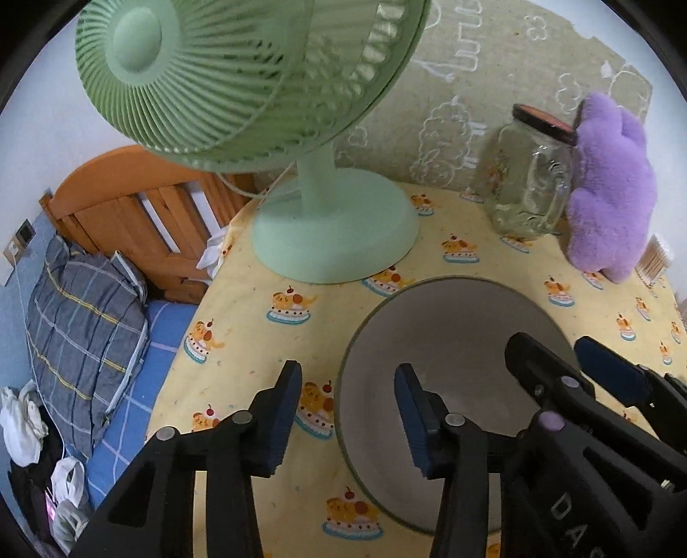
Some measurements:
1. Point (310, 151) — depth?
12.3 centimeters
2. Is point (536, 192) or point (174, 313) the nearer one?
Point (536, 192)
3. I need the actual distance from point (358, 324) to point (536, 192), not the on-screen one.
20.4 centimeters
